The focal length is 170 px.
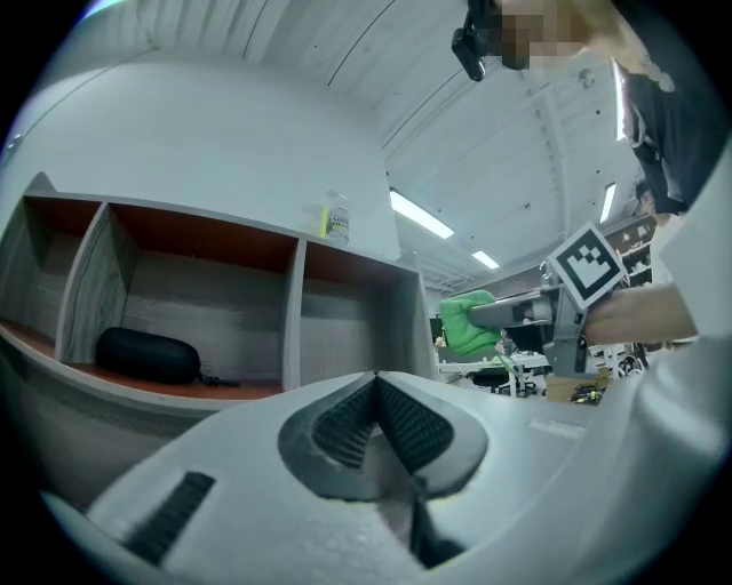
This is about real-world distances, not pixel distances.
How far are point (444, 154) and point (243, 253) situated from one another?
213.0 cm

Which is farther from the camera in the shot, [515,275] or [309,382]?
[515,275]

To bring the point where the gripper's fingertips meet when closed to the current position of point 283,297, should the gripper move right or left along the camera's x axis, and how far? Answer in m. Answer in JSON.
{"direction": "left", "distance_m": 0.164}

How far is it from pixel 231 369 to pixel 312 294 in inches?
8.20

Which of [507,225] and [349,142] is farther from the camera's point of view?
[507,225]

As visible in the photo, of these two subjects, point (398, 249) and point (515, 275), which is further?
point (515, 275)

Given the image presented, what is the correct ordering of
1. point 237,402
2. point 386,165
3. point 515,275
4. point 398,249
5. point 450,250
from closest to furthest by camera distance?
point 237,402 < point 398,249 < point 386,165 < point 450,250 < point 515,275

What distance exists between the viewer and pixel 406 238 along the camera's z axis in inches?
115.05

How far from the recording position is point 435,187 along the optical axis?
1929 mm

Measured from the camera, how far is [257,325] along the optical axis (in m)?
0.271

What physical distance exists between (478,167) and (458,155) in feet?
1.122

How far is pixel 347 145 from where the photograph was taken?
0.631 m

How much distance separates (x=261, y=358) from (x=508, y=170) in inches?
111.15

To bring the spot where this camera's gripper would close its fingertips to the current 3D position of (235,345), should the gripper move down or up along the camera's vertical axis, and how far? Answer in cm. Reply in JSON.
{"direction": "down", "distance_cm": 4.1}

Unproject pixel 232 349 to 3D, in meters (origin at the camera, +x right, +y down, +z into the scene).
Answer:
(-0.227, 0.099, 0.235)

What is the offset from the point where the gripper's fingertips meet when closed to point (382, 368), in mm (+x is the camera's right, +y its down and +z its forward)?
(24, 137, 283)

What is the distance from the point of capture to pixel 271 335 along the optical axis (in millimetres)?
279

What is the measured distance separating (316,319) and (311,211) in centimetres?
27.8

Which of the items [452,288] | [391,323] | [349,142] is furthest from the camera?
[452,288]

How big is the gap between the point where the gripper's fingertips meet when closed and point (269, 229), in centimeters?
21.9

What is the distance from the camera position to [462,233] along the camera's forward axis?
9.235 feet

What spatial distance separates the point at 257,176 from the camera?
0.349 m

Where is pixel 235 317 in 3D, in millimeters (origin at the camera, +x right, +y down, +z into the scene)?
(-231, 48, 252)

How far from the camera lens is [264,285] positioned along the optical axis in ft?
0.977

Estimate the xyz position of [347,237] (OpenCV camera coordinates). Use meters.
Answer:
(-0.047, -0.113, 0.358)

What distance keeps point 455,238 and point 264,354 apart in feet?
11.132

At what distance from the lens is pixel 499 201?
205.9 cm
